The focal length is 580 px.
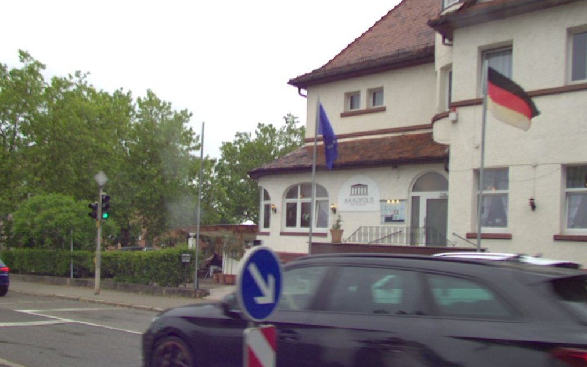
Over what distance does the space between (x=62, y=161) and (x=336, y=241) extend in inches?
649

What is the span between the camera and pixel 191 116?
36.5 meters

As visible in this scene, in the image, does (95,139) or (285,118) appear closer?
(95,139)

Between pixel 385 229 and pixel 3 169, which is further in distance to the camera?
pixel 3 169

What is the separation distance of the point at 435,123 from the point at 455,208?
342cm

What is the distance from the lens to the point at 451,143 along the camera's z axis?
1790 centimetres

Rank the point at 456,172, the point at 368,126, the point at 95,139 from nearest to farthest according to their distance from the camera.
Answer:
the point at 456,172, the point at 368,126, the point at 95,139

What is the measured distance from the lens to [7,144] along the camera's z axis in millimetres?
26451

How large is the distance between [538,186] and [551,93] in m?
2.38

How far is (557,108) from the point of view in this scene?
16.0 m

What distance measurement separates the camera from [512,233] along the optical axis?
54.0ft

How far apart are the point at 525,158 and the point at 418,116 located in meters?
5.48

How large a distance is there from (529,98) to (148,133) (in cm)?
2760

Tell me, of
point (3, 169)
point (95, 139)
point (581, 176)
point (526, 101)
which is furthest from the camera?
point (95, 139)

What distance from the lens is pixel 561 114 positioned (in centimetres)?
1604

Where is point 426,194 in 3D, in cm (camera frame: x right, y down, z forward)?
(417, 35, 1892)

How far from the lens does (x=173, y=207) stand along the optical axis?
35237mm

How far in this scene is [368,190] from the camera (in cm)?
2010

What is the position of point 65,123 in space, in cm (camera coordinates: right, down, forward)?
(-1153, -295, 2849)

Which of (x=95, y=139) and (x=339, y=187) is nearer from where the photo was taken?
(x=339, y=187)

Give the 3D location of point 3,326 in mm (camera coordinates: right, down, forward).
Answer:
(-5675, 2703, 10695)

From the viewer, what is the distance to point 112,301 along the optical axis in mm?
17476

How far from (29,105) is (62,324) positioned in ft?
60.9
